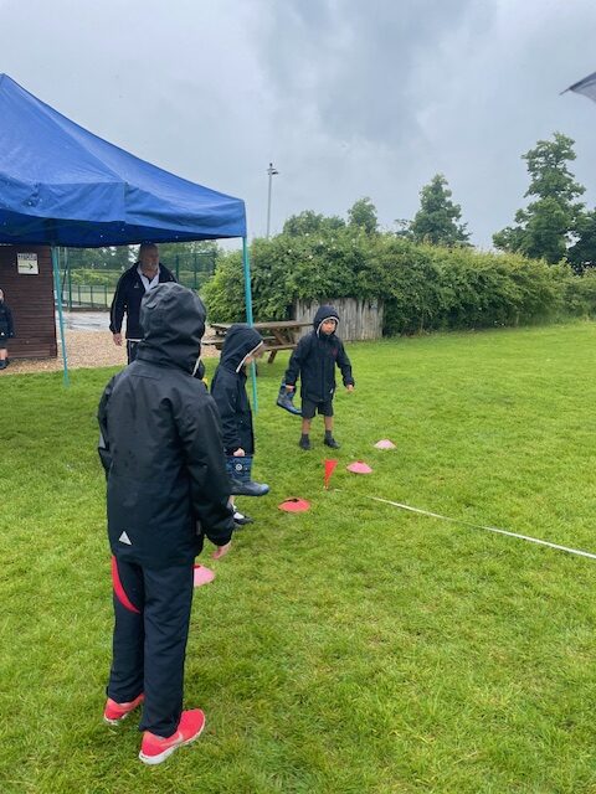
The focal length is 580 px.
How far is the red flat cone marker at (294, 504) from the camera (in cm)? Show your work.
Opposite edges: (278, 506), (309, 504)
Physical size across the line of sight ≈ 25.3 cm
Size in pixels = √((309 − 278)² + (506 − 504)²) = 31 px
Depth = focal length × physical size / size in pixels = 580 × 25.3 / 31 = 473.4 cm
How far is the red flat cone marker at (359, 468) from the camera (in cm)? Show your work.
Opposite edges: (346, 466), (372, 469)
Physical size across the line of sight ≈ 25.0 cm
Size in pixels = √((372 − 346)² + (469 − 466)²) = 26 px
Depth = focal length × physical size / size in pixels = 580 × 25.0 / 26 = 557.7 cm
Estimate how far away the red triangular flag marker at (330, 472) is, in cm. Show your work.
Opposite edges: (332, 459), (325, 487)
Physical size across the line of sight ≈ 25.2 cm
Size in pixels = √((332 − 325)² + (487 − 459)²) = 29 px
Depth = focal length × physical size / size in pixels = 580 × 25.2 / 29 = 504.0 cm
